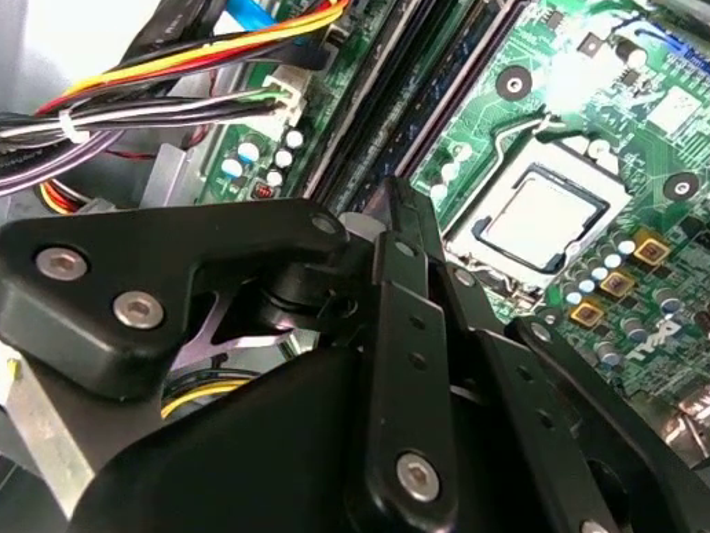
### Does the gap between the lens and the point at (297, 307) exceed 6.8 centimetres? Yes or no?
Yes.

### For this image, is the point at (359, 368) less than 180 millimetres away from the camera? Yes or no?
Yes.

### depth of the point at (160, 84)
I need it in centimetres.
14.5 centimetres.

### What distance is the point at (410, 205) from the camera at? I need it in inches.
6.1 inches.

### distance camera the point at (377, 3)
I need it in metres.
0.170 metres.

